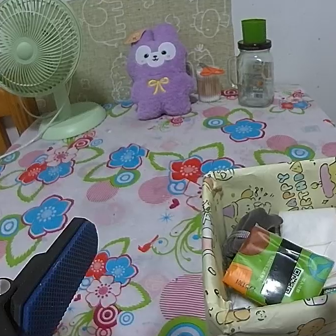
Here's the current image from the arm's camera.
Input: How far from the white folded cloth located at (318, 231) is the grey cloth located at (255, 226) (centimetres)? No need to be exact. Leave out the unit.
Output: 6
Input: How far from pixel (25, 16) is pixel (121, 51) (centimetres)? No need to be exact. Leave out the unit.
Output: 29
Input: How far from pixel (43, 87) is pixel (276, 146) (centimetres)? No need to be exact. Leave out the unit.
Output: 46
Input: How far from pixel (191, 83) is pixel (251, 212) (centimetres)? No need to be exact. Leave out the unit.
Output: 44
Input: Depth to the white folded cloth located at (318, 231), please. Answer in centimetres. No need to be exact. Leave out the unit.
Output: 25
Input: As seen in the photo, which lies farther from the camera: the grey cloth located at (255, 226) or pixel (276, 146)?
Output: pixel (276, 146)
